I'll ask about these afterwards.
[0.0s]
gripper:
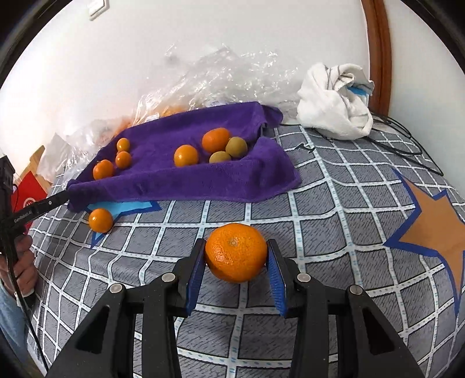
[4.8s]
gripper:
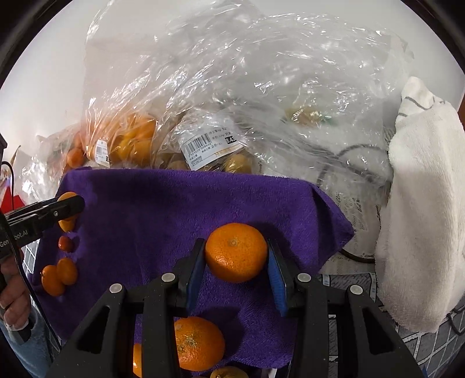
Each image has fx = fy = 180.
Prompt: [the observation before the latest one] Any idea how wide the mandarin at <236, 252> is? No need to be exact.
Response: Just about 4 centimeters.

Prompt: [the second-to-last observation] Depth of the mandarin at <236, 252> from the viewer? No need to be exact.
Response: That's 10 centimeters.

